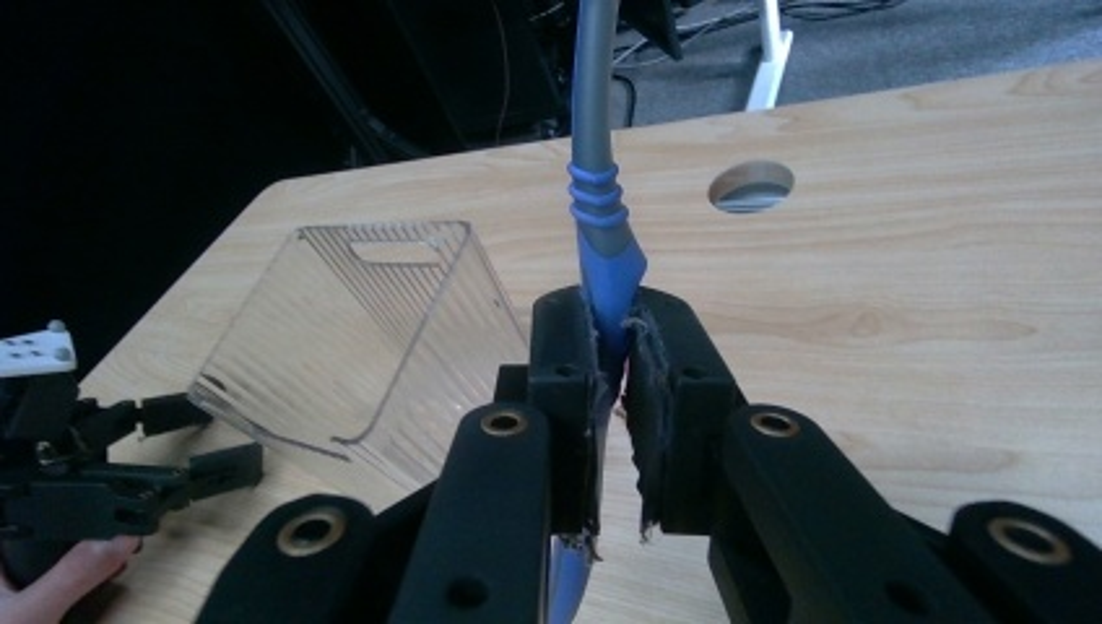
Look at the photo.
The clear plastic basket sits 29.6 centimeters from the camera.
